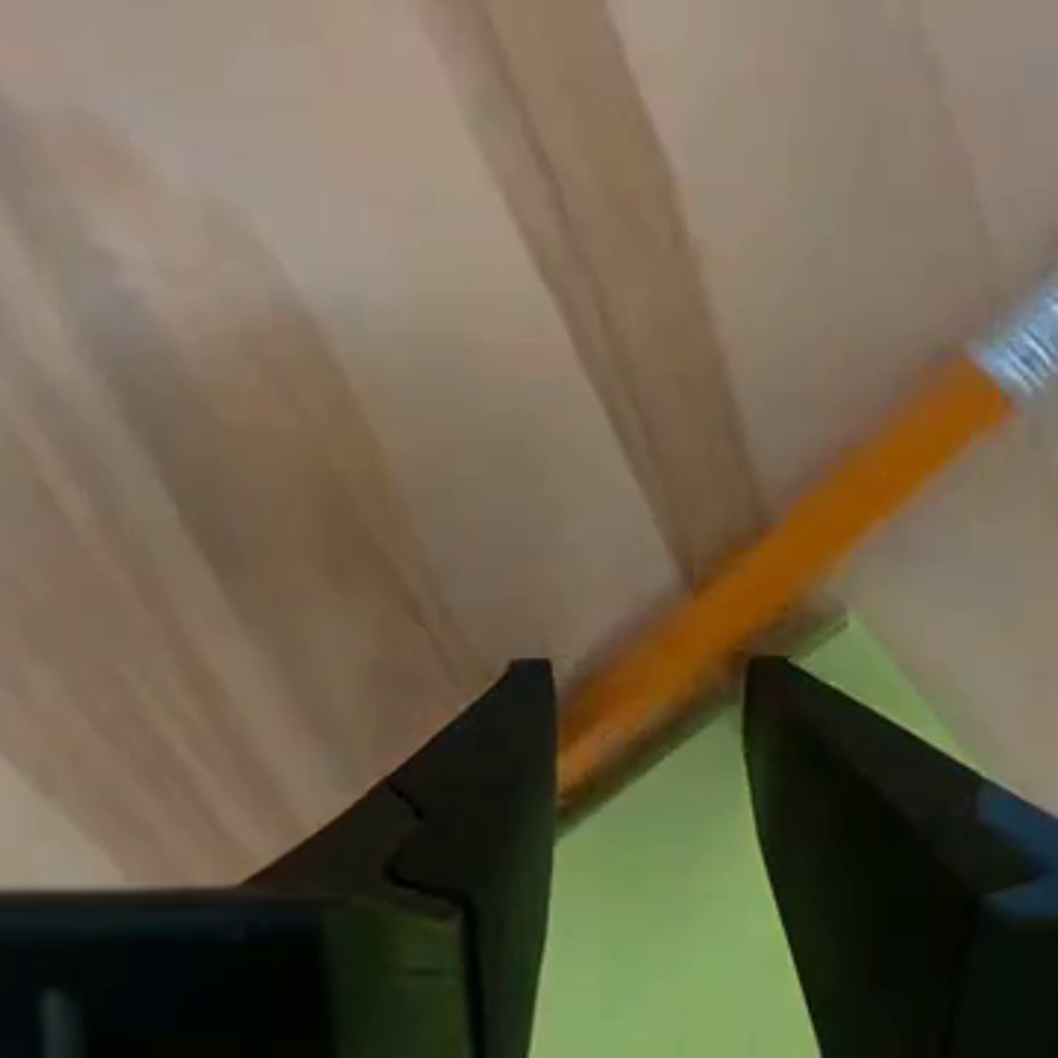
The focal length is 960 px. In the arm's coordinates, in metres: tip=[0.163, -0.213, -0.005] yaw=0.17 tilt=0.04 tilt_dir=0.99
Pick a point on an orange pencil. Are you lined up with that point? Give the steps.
Orange pencil: at (627, 706)
Going straight down, the gripper lands at: (640, 664)
Error right in the picture: about -0.001 m
Error up in the picture: about -0.006 m
Picture right, in the arm's axes = (cos(yaw), sin(yaw)) = (cos(0.17), sin(0.17)) = (0.986, 0.169)
Picture up, in the arm's axes = (-sin(yaw), cos(yaw)) = (-0.169, 0.986)
Move = error right * picture right + error up * picture up = -0.001 * (0.986, 0.169) + (-0.006) * (-0.169, 0.986) = (0.000, -0.006) m
Goal = tip + move = (0.163, -0.213) + (0.000, -0.006) = (0.163, -0.219) m
Distance to move = sqrt(0.000^2 + (-0.006)^2) = 0.006 m
Lined up (within 0.02 m)? 0.006 < 0.02, so yes
